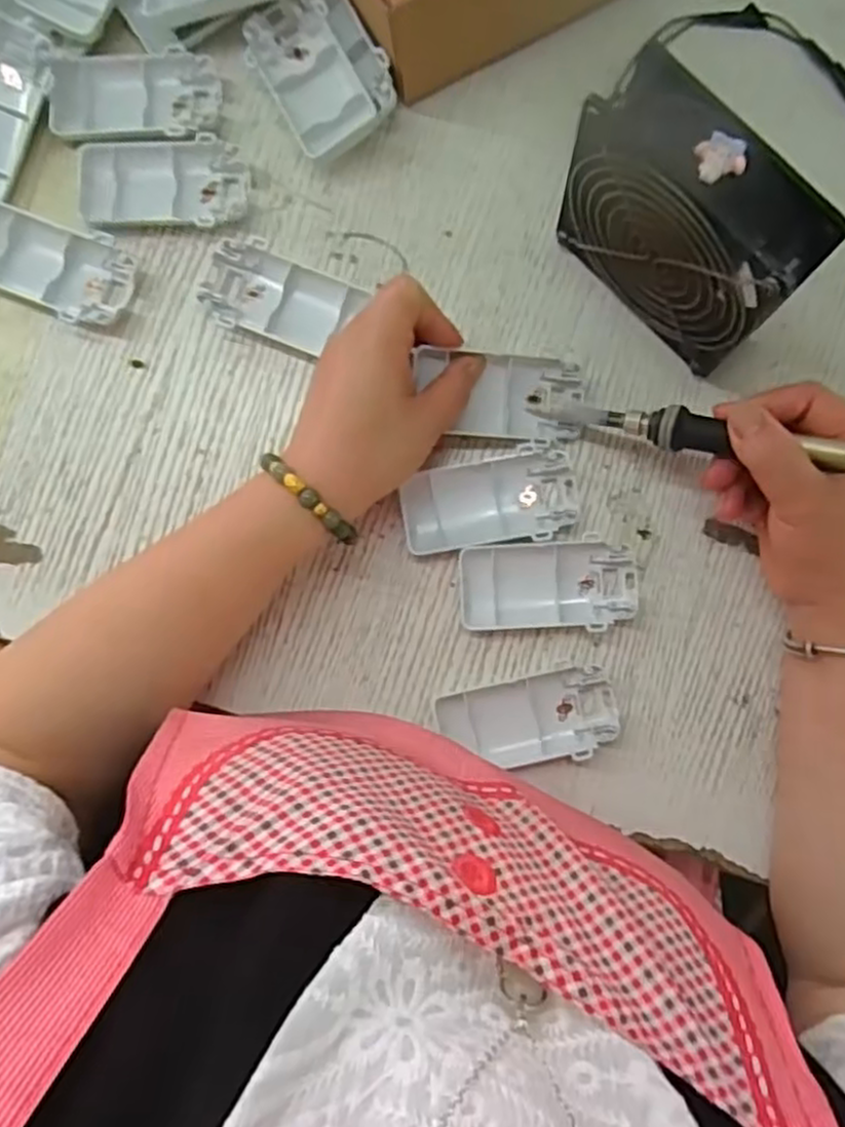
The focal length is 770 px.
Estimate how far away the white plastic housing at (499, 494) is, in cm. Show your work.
Edges: (401, 514), (575, 485)
Real size ≈ 9.7 cm
Size in the image = √((575 - 401)² + (514 - 485)²) = 176 px
Depth = focal length × real size / size in the image = 770 × 9.7 / 176 = 42.4 cm
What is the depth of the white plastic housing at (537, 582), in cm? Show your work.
Edges: (458, 586), (638, 586)
Real size ≈ 9.8 cm
Size in the image = 638 - 458 = 180 px
Depth = focal length × real size / size in the image = 770 × 9.8 / 180 = 41.9 cm
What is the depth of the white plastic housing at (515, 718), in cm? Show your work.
Edges: (436, 727), (614, 693)
Real size ≈ 9.7 cm
Size in the image = √((614 - 436)² + (727 - 693)²) = 181 px
Depth = focal length × real size / size in the image = 770 × 9.7 / 181 = 41.3 cm
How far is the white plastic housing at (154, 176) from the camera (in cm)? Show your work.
Edges: (79, 181), (250, 181)
Real size ≈ 9.6 cm
Size in the image = 250 - 79 = 171 px
Depth = focal length × real size / size in the image = 770 × 9.6 / 171 = 43.2 cm
